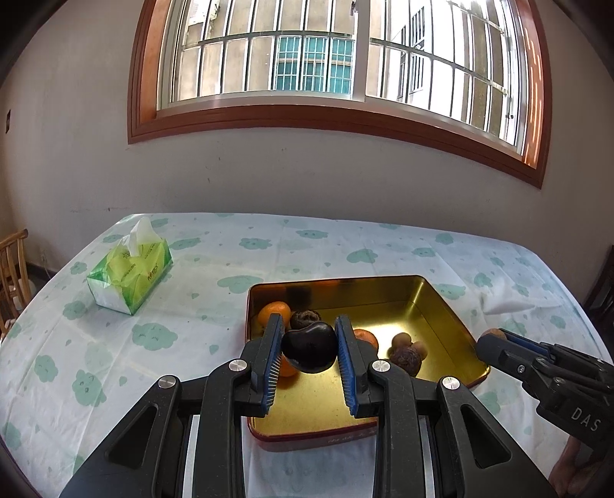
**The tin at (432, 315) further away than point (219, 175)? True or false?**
False.

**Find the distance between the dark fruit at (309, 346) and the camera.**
10.6 cm.

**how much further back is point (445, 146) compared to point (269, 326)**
44.2 cm.

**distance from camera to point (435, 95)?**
64.3 cm.

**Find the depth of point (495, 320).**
29.3 cm.

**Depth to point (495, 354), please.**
10.4 cm.

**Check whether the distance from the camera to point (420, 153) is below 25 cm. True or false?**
False.

